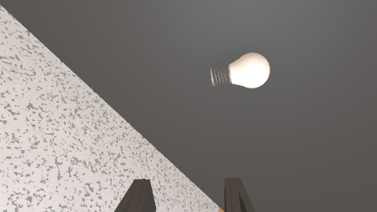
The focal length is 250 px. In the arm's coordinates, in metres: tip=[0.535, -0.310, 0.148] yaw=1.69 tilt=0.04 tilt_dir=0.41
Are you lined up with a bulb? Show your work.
Bulb: pixel (243, 72)
Where the gripper would land: (197, 65)
Error right in the picture ≈ 0.033 m
Error up in the picture ≈ 0.004 m
Picture right, in the arm's axes = (cos(yaw), sin(yaw)) = (cos(1.69), sin(1.69)) = (-0.119, 0.993)
Picture up, in the arm's axes = (-sin(yaw), cos(yaw)) = (-0.993, -0.119)
Move = error right × picture right + error up × picture up = 0.033 × (-0.119, 0.993) + 0.004 × (-0.993, -0.119) = (-0.008, 0.032) m
New position = tip + move = (0.535, -0.310) + (-0.008, 0.032) = (0.527, -0.278) m
Distance to move = √((-0.008)² + 0.032²) = 0.033 m
Lined up (within 0.02 m)? 0.033 ≥ 0.02, so no
